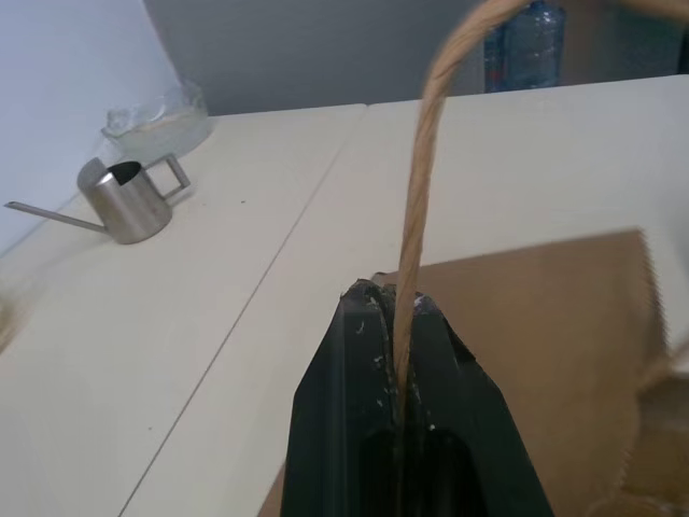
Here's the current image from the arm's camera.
- less depth (the spot at (135, 113) vs the spot at (19, 271)): spot at (19, 271)
- distance camera to the spot at (159, 242) (cm): 48.3
- depth to the spot at (365, 383) (cm): 6.1
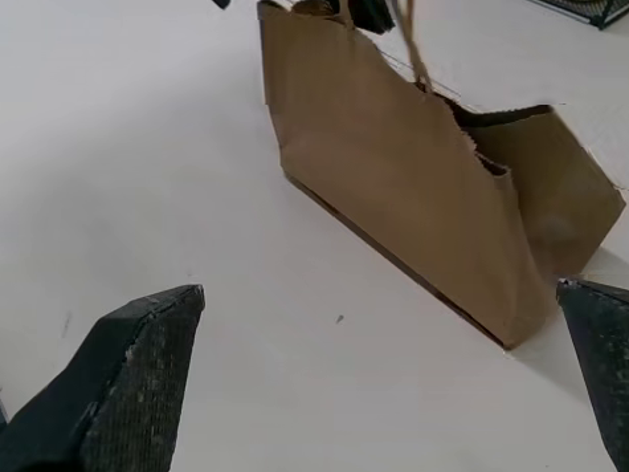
- less depth (the spot at (352, 340) vs the spot at (469, 167)): spot at (469, 167)
- distance camera to the spot at (322, 82) (cm): 29.4
- depth to the spot at (119, 188) (cm): 37.6
